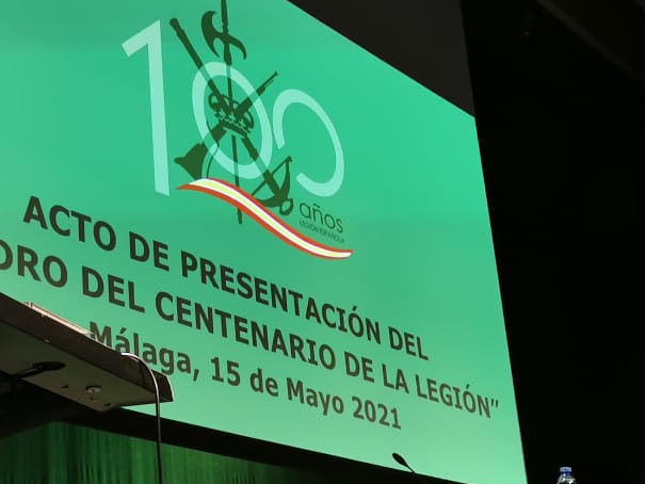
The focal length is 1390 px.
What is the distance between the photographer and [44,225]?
3.07 m

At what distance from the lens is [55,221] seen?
311 cm

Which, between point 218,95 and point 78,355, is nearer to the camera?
point 78,355

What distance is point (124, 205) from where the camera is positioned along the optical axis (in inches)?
132

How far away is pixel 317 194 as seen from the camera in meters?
4.11

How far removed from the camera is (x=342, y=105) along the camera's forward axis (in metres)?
4.42

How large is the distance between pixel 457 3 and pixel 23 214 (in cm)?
318

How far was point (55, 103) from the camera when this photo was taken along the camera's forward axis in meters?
3.26

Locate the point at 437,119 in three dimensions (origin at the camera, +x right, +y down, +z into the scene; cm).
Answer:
(39, -42, 494)

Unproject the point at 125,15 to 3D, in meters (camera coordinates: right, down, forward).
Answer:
(-0.51, -0.59, 3.61)

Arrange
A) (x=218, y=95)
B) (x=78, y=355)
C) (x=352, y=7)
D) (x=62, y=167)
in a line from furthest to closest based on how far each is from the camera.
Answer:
(x=352, y=7) → (x=218, y=95) → (x=62, y=167) → (x=78, y=355)

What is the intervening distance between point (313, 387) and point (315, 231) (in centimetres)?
50

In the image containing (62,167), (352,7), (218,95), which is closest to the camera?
(62,167)

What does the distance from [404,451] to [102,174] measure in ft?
4.24

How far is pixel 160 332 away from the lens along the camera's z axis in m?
3.29

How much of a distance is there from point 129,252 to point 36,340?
195 centimetres

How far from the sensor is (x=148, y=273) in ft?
10.9

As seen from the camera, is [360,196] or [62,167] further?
[360,196]

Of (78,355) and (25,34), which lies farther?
(25,34)

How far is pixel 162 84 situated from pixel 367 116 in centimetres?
104

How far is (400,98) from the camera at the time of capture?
15.6ft

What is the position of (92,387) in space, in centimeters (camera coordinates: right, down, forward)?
(-25, 16, 151)

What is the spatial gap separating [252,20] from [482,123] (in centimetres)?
214
